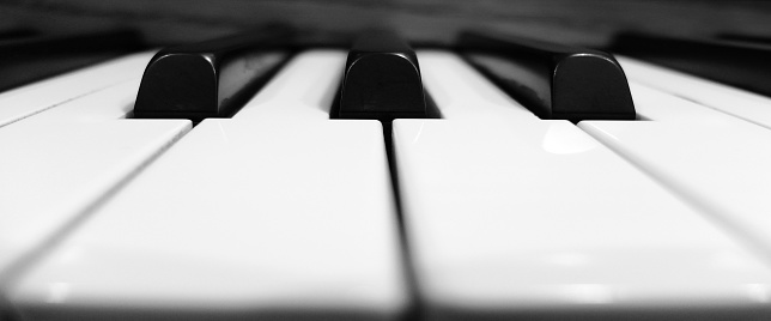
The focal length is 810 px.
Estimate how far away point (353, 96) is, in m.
0.118
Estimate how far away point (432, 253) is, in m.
0.074
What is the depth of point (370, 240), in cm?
7.6
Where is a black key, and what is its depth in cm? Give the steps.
Location: (552, 77)
Edge pixels: (457, 42), (633, 104)
Apparent span = sqrt((633 - 457)**2 + (104 - 42)**2) = 187 px
Real span ~ 2.8 cm
Distance = focal length * real span / apparent span = 810 * 2.8 / 187 = 12.1 cm
